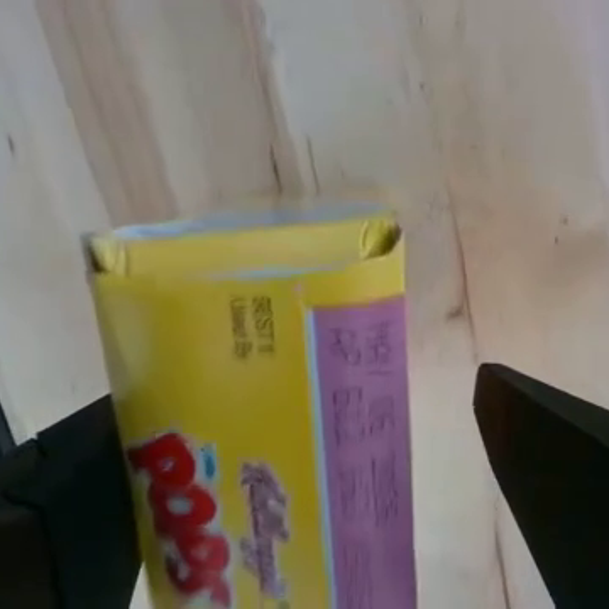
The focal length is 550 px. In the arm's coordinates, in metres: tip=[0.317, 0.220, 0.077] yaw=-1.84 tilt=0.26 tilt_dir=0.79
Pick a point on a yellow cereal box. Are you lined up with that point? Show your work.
Yellow cereal box: at (256, 422)
Where the gripper would land: (341, 397)
Error right in the picture ≈ -0.003 m
Error up in the picture ≈ 0.016 m (as if seen from straight overhead; perspective puts the point's pixel below the landing spot)
Picture right, in the arm's axes = (cos(yaw), sin(yaw)) = (cos(-1.84), sin(-1.84)) = (-0.266, -0.964)
Picture up, in the arm's axes = (-sin(yaw), cos(yaw)) = (0.964, -0.266)
Move = error right × picture right + error up × picture up = -0.003 × (-0.266, -0.964) + 0.016 × (0.964, -0.266) = (0.016, -0.001) m
New position = tip + move = (0.317, 0.220) + (0.016, -0.001) = (0.333, 0.219) m
Length of the move = √(0.016² + (-0.001)²) = 0.016 m
Lined up (within 0.02 m)? 0.016 < 0.02, so yes
